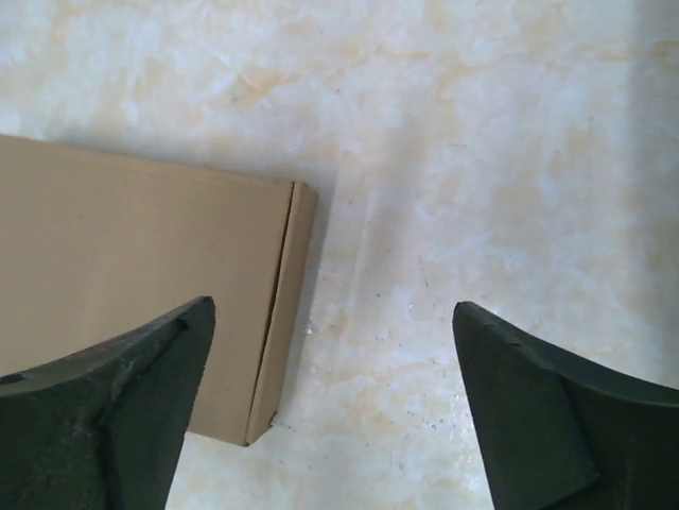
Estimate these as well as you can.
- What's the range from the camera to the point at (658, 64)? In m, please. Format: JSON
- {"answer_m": 0.298}
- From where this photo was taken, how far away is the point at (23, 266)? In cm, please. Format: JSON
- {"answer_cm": 30.0}
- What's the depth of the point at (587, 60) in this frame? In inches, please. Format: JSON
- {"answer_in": 12.0}
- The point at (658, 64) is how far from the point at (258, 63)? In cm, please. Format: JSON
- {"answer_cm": 30.3}
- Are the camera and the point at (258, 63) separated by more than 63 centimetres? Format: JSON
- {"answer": false}
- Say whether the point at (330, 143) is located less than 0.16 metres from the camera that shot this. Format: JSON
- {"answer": false}
